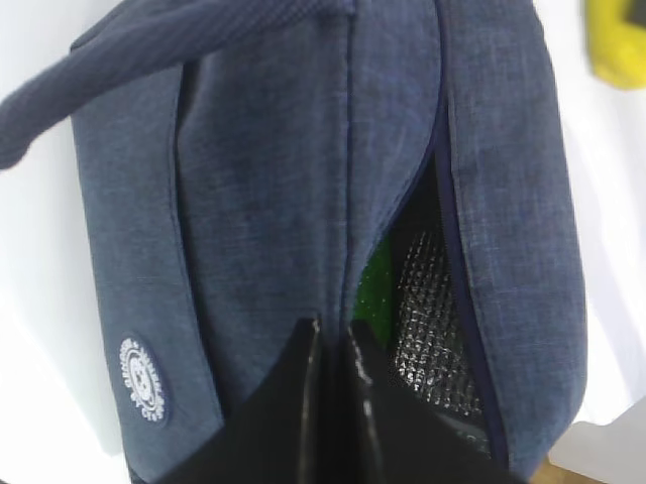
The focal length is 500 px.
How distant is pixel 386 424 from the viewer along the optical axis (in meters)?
0.080

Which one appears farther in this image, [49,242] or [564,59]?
[564,59]

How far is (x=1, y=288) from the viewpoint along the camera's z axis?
0.214 meters

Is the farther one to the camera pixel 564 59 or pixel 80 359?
pixel 564 59

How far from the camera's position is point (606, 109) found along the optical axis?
1.401 ft

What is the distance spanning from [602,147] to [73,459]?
437 mm

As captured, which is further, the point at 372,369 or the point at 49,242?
the point at 49,242

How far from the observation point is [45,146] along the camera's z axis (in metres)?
0.225

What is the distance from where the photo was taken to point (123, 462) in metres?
0.234

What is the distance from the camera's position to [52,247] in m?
0.225

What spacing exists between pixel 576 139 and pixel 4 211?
0.402 meters

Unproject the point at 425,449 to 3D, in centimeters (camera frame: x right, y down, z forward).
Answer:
(1.5, 3.3, 7.3)

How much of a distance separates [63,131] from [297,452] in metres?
0.208

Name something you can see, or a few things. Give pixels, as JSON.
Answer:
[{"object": "bag", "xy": [263, 182]}]

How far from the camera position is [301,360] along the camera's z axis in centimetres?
10.0

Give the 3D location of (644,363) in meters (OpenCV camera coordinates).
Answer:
(0.293, 0.126, 0.457)

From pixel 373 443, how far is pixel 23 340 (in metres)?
0.197

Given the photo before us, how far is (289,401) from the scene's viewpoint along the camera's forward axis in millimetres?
88
